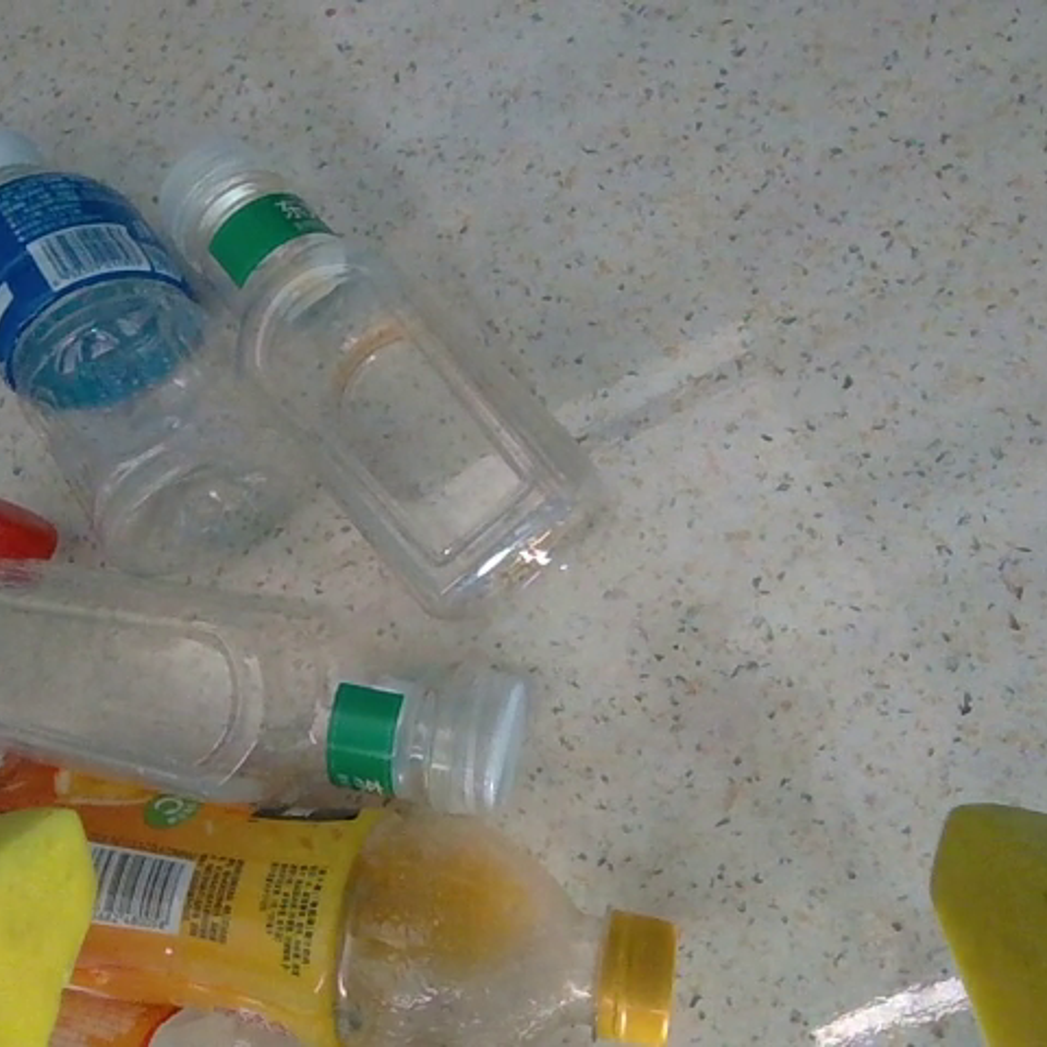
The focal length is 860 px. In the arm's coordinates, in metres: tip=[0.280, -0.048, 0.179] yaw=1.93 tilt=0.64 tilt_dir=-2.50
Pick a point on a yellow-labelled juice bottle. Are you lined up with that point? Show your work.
Yellow-labelled juice bottle: pixel (369, 928)
Going straight down, the gripper lands at: (624, 728)
Offset right in the picture ≈ -0.059 m
Offset up in the picture ≈ -0.044 m
Picture right, in the arm's axes = (cos(yaw), sin(yaw)) = (cos(1.93), sin(1.93)) = (-0.352, 0.936)
Picture up, in the arm's axes = (-sin(yaw), cos(yaw)) = (-0.936, -0.352)
Move = offset right × picture right + offset up × picture up = -0.059 × (-0.352, 0.936) + (-0.044) × (-0.936, -0.352) = (0.062, -0.040) m
Goal = tip + move = (0.280, -0.048) + (0.062, -0.040) = (0.342, -0.088) m
Distance to move = √(0.062² + (-0.040)²) = 0.074 m
Lined up (within 0.02 m)? 0.074 ≥ 0.02, so no
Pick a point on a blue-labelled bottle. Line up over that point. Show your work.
Blue-labelled bottle: pixel (73, 293)
Going straight down, the gripper lands at: (624, 728)
Offset right in the picture ≈ -0.150 m
Offset up in the picture ≈ 0.127 m
Picture right, in the arm's axes = (cos(yaw), sin(yaw)) = (cos(1.93), sin(1.93)) = (-0.352, 0.936)
Picture up, in the arm's axes = (-sin(yaw), cos(yaw)) = (-0.936, -0.352)
Move = offset right × picture right + offset up × picture up = -0.150 × (-0.352, 0.936) + 0.127 × (-0.936, -0.352) = (-0.066, -0.185) m
Goal = tip + move = (0.280, -0.048) + (-0.066, -0.185) = (0.214, -0.233) m
Distance to move = √((-0.066)² + (-0.185)²) = 0.196 m
Lined up to begin with (within 0.02 m)? 0.196 ≥ 0.02, so no
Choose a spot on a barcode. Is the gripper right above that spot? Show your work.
Barcode: pixel (140, 888)
Going straight down, the gripper lands at: (624, 728)
Offset right in the picture ≈ -0.123 m
Offset up in the picture ≈ -0.037 m
Picture right, in the arm's axes = (cos(yaw), sin(yaw)) = (cos(1.93), sin(1.93)) = (-0.352, 0.936)
Picture up, in the arm's axes = (-sin(yaw), cos(yaw)) = (-0.936, -0.352)
Move = offset right × picture right + offset up × picture up = -0.123 × (-0.352, 0.936) + (-0.037) × (-0.936, -0.352) = (0.078, -0.102) m
Goal = tip + move = (0.280, -0.048) + (0.078, -0.102) = (0.358, -0.150) m
Distance to move = √(0.078² + (-0.102)²) = 0.128 m
Lined up (within 0.02 m)? 0.128 ≥ 0.02, so no
